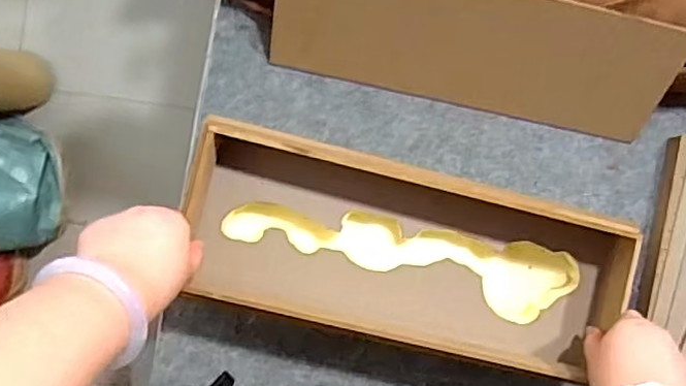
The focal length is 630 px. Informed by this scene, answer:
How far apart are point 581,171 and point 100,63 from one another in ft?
3.533

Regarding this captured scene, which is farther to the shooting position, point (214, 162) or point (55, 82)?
point (55, 82)

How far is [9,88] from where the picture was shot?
133.9 centimetres

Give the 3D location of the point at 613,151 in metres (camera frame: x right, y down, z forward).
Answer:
(0.306, -0.047, 0.686)

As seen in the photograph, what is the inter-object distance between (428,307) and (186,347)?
0.840 ft

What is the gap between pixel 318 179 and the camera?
624 mm

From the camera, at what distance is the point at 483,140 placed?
2.258ft

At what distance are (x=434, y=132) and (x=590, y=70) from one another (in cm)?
17.9

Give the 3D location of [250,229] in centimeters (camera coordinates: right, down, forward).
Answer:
(-9.0, 3.6, 63.8)

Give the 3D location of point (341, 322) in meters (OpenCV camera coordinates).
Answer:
(0.000, 0.124, 0.613)

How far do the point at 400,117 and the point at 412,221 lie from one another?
11.9cm

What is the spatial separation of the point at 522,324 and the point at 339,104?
0.302 meters

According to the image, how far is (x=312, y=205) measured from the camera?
2.077 ft

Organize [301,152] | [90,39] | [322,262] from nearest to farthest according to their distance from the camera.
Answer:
[301,152]
[322,262]
[90,39]

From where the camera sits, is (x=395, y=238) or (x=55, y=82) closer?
(x=395, y=238)

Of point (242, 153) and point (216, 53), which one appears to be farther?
point (216, 53)

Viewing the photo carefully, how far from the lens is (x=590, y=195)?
2.271 ft

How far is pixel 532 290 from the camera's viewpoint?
0.673m

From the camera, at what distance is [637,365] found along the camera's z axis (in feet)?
1.684

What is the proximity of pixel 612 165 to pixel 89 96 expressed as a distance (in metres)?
1.109

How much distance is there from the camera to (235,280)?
62.9cm

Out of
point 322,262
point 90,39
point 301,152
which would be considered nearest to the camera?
point 301,152

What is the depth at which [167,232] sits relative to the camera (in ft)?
1.708
